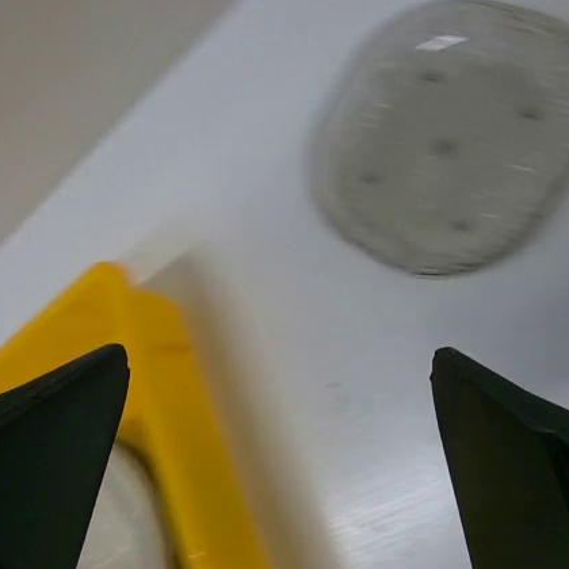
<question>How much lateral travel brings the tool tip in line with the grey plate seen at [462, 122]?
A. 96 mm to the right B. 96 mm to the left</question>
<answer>A.</answer>
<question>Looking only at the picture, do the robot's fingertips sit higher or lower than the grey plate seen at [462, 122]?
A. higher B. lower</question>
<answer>B.</answer>
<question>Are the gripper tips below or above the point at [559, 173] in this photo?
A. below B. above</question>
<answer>A.</answer>
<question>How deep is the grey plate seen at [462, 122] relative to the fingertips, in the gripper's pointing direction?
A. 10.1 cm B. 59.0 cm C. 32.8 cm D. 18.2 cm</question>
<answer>D.</answer>
